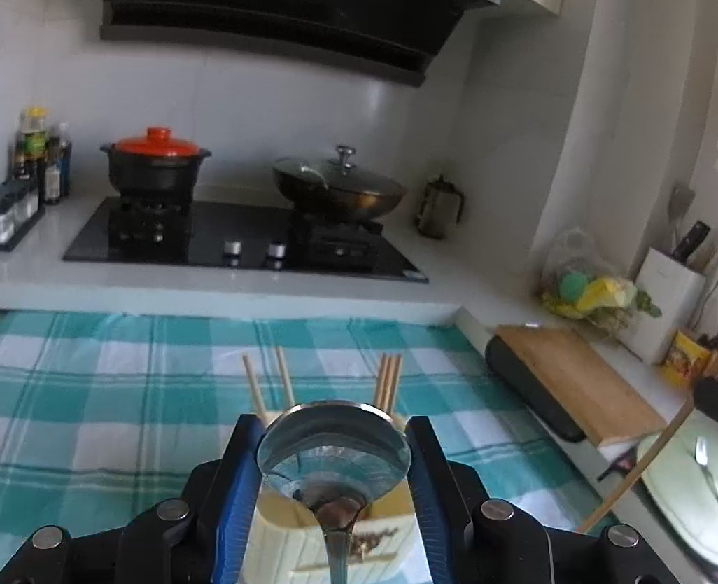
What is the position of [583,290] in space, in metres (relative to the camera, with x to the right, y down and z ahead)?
(0.504, -0.010, 0.880)

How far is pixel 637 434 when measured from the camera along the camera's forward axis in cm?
54.8

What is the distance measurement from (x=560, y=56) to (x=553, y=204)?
1.253 ft

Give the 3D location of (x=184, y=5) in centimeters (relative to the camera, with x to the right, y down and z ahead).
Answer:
(-39.3, -68.1, 79.3)

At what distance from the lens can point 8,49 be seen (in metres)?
0.60

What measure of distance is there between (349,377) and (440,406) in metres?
0.15

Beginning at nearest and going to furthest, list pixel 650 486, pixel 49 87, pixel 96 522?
pixel 96 522 < pixel 650 486 < pixel 49 87

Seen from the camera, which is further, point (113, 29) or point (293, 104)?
point (293, 104)

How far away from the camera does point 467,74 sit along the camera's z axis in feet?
4.04

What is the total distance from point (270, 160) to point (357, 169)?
1.036 feet

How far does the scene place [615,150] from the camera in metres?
0.93

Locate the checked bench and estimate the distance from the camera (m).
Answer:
(69, 414), 0.430 m

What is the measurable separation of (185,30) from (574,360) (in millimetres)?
1123

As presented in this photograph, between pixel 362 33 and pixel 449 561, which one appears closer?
pixel 449 561

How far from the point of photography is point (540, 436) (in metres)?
0.62

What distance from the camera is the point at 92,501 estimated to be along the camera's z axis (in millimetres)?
339

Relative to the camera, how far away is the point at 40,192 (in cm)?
84.7

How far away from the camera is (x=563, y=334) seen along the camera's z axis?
81.9 centimetres

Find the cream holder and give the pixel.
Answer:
(322, 553)
